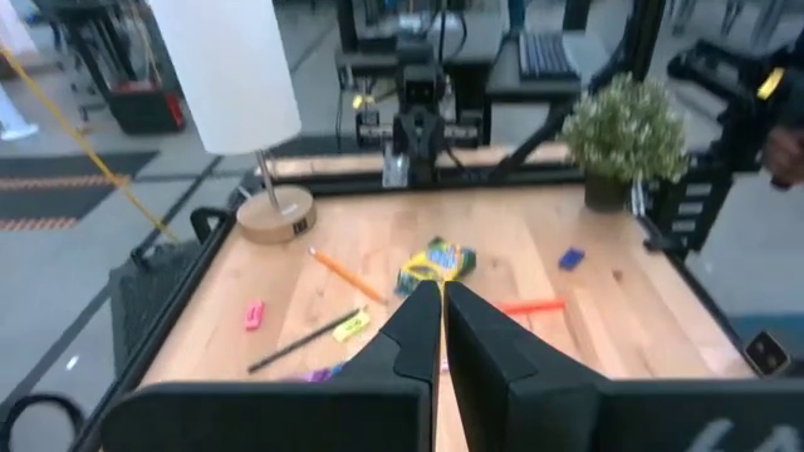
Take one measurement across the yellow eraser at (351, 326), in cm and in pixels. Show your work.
Physical span ~ 5.4 cm
Edges: (334, 338), (369, 315)
Span in pixels = sqrt((369 - 334)**2 + (338 - 315)**2) = 42 px
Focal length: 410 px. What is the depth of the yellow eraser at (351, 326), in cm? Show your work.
Distance from the camera = focal length * physical span / span in pixels = 410 * 5.4 / 42 = 52.7 cm
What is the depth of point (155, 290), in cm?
99.7
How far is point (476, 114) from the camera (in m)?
0.597
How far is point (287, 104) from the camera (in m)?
0.625
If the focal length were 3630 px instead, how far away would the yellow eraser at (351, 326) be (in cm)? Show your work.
Distance from the camera = focal length * physical span / span in pixels = 3630 * 5.4 / 42 = 466.7 cm
